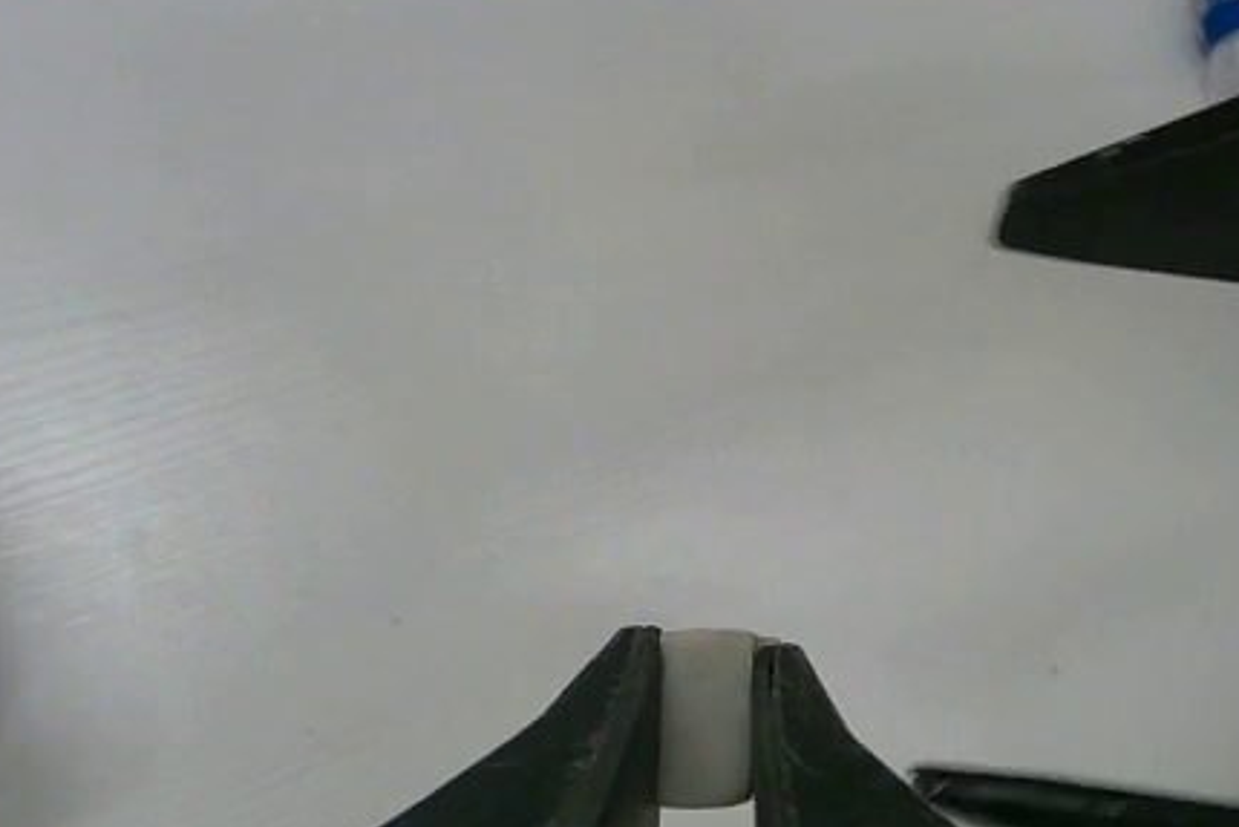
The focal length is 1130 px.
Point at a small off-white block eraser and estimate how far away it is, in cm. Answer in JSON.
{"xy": [707, 718], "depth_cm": 14.6}
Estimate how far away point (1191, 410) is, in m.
0.462
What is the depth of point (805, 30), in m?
0.427
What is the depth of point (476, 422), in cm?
35.0
